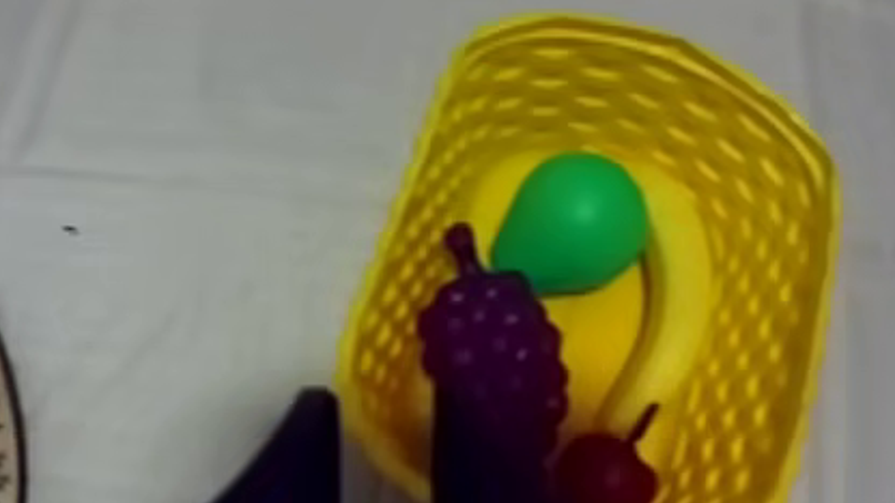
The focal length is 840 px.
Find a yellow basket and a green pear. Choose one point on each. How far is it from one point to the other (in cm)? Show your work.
Yellow basket: at (751, 185), depth ≈ 36.9 cm
Green pear: at (577, 220), depth ≈ 36.1 cm
Difference in the image plane ≈ 8.8 cm
Depth difference = 36.9 − 36.1 = 0.8 cm
Straight-line distance = √(difference in the image plane² + depth difference²) = √(8.8² + 0.8²) = 8.8 cm
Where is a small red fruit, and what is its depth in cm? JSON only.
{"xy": [603, 469], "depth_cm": 32.3}
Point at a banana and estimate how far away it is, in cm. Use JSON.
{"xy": [672, 282], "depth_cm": 37.5}
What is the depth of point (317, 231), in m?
0.413
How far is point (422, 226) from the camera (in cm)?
33.2
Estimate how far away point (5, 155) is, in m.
0.422
